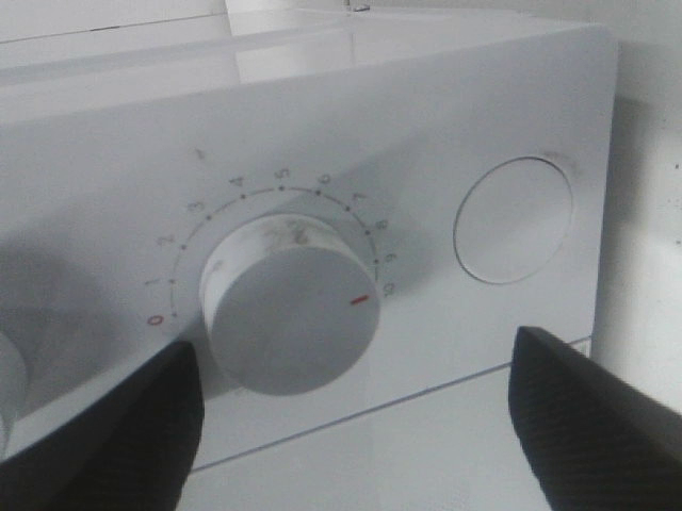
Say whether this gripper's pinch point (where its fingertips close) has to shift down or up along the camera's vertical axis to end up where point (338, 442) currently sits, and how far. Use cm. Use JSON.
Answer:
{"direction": "down", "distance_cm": 2.3}

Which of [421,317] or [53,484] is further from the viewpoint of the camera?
[421,317]

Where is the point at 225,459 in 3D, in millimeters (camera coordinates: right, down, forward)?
(-28, 54, 131)

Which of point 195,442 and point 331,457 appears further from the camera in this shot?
point 331,457

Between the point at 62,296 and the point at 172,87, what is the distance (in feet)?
0.15

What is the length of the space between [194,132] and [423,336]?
0.08m

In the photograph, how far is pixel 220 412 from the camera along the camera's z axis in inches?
4.92

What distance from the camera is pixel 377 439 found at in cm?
14.5

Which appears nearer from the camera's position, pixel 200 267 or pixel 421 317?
pixel 200 267

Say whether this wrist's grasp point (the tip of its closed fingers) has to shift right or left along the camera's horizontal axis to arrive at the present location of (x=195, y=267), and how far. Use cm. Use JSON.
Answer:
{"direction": "left", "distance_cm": 3.0}

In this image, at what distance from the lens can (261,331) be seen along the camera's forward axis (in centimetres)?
10.4

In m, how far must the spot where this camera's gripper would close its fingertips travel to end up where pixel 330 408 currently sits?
0.02

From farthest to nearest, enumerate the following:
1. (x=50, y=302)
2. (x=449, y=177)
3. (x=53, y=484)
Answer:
(x=449, y=177), (x=50, y=302), (x=53, y=484)

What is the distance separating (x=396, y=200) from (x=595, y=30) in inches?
2.44

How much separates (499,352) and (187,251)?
3.54 inches

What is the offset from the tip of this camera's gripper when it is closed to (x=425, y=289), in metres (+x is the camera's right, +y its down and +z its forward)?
(0.021, -0.018, 0.012)

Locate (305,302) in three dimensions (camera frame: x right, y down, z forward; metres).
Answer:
(-0.007, 0.013, 0.105)

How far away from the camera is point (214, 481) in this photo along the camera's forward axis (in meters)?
0.13

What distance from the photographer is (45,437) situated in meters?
0.07

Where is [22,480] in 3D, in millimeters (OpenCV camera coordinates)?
(-37, 28, 63)

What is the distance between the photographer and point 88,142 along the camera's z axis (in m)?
0.10

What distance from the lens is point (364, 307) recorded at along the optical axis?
0.11 m

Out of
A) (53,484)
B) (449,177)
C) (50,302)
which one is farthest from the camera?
(449,177)

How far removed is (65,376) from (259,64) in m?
0.08

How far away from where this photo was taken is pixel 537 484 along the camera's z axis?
0.10m

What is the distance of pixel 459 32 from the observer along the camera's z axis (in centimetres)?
14.3
